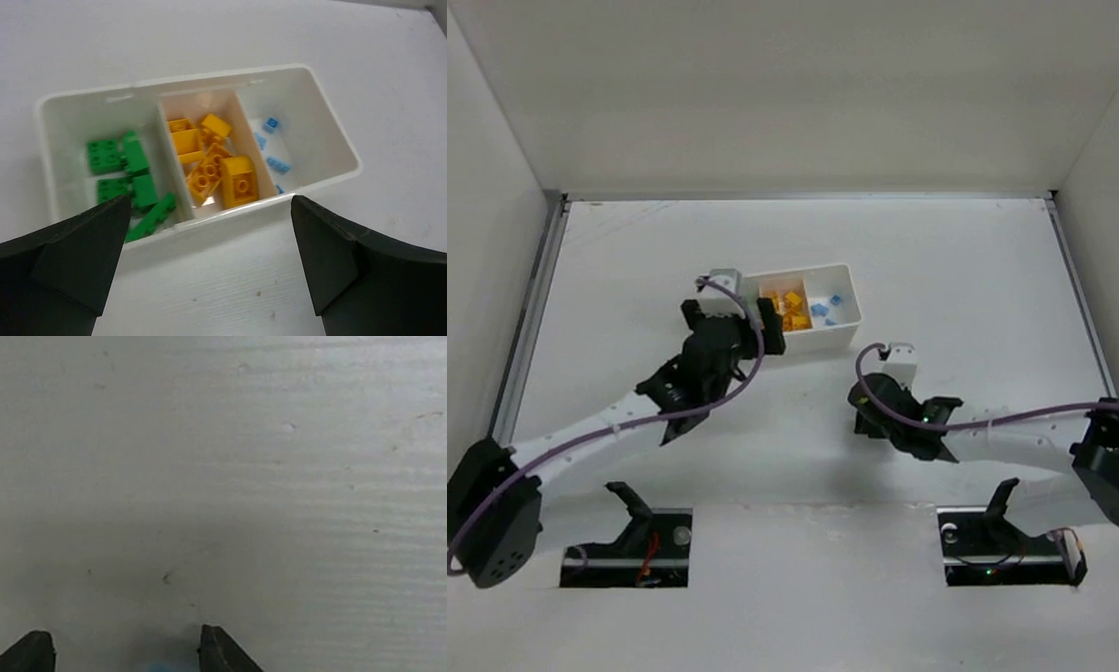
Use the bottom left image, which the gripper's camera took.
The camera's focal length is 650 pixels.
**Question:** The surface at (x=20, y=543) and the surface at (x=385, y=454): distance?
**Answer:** It's about 8.6 cm.

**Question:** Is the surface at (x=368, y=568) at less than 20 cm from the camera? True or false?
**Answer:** true

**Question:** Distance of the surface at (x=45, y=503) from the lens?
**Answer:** Estimated at 15.0 cm.

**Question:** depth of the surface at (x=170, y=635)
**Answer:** Depth: 15.1 cm.

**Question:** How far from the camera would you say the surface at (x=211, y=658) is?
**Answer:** 12.2 cm, roughly.

